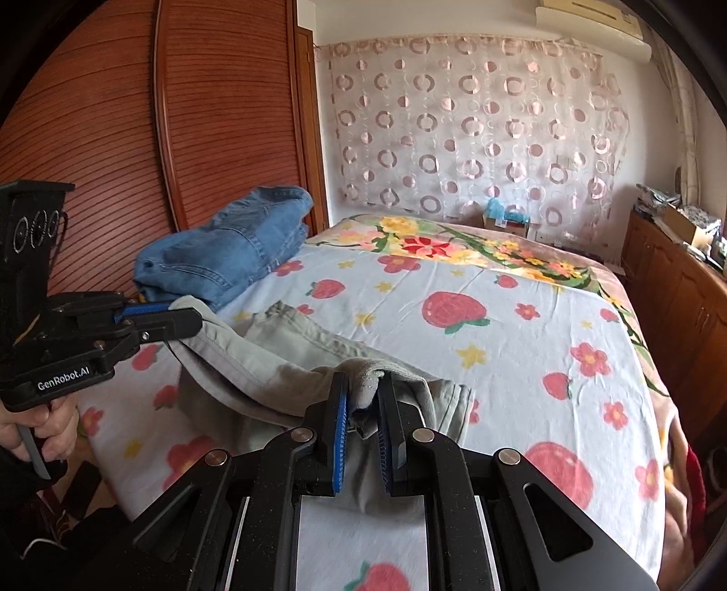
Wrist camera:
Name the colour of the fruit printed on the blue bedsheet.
The sheet is white; the fruit is red.
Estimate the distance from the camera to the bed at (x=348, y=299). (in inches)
12.3 inches
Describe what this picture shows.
Grippers hold a greyish garment over a bed with a fruit-and-flower patterned sheet, in a bedroom with folded jeans, wooden cabinets and a patterned curtain.
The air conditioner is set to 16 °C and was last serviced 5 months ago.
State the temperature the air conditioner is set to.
16 °C
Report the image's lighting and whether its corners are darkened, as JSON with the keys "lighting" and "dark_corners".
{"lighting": "indoor, moderately bright", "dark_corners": true}
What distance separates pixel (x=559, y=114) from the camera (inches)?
39.3 inches
